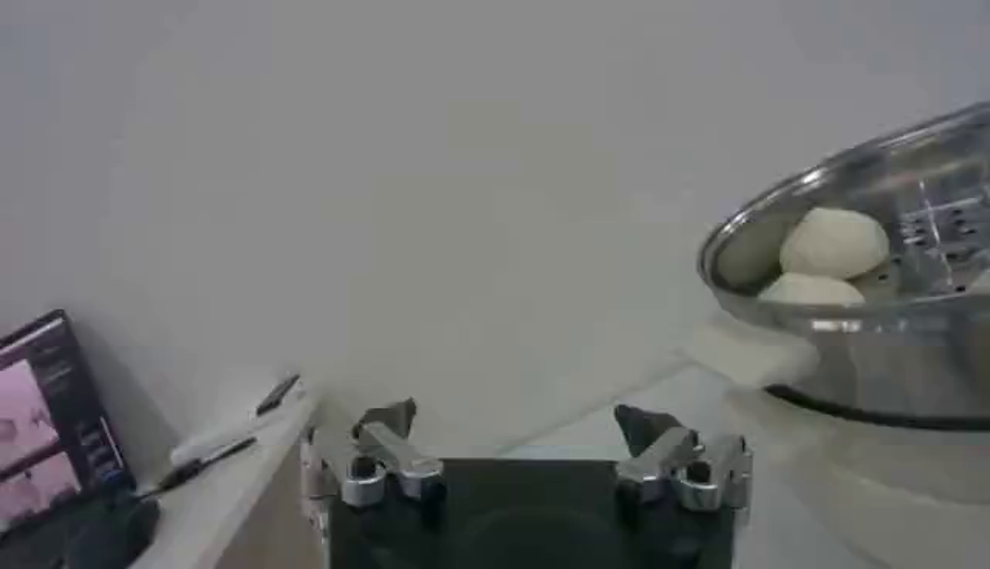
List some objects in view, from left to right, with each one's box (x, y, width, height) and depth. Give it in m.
- metal steamer pot: [698, 102, 292, 331]; 0.244 m
- white steamed bun: [760, 272, 105, 33]; 0.366 m
- white steamed bun: [780, 207, 109, 73]; 0.408 m

